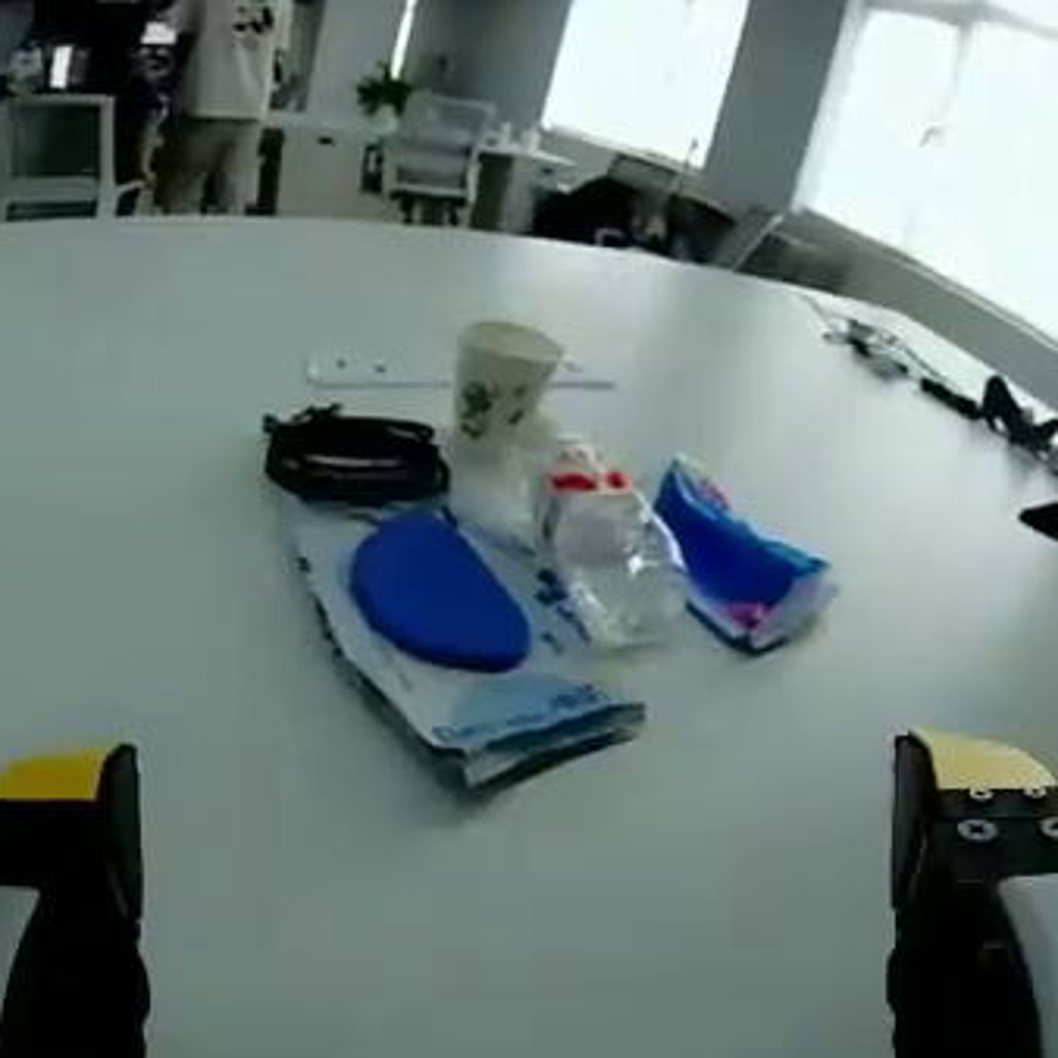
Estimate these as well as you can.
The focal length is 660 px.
### Is the paper cup more than 4 inches wide, edge to edge?
no

### Looking at this picture, how long is the paper cup?
3.7 inches

